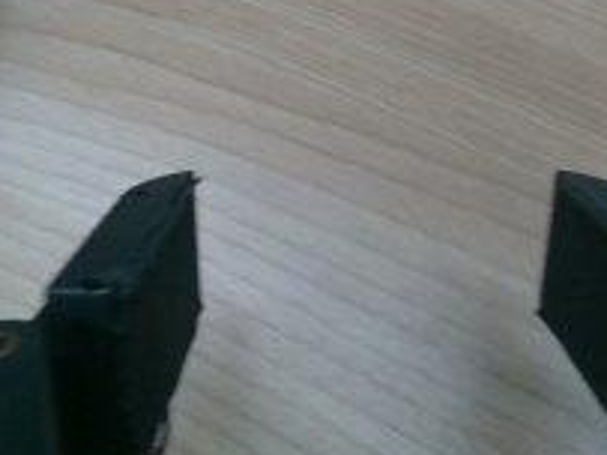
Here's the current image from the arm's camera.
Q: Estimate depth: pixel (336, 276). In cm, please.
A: approx. 12.8 centimetres
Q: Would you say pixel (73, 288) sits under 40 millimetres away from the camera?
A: no
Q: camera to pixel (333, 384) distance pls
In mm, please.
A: approx. 120 millimetres
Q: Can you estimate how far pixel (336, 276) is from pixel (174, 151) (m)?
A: approx. 0.045 metres
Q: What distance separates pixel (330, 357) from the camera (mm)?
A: approx. 122 millimetres
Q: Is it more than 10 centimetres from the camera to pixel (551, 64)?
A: yes
